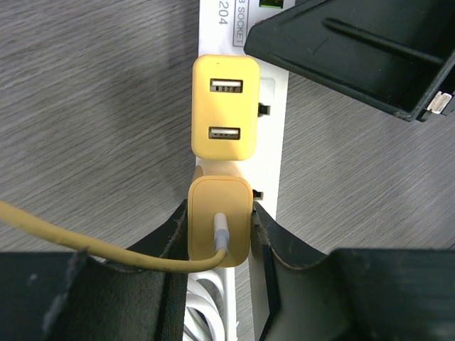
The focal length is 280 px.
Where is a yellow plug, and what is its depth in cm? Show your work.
Pixel: (226, 81)
Edges: (223, 159), (227, 55)
Span in pixels = sqrt((227 - 223)^2 + (159 - 55)^2) = 104 px
Physical span ≈ 4.1 cm
Distance = focal length * physical span / span in pixels = 280 * 4.1 / 104 = 11.0 cm
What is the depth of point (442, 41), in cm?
10.9
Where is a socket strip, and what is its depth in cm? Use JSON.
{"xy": [226, 20], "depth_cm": 13.9}
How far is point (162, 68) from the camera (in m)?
0.165
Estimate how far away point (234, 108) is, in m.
0.112
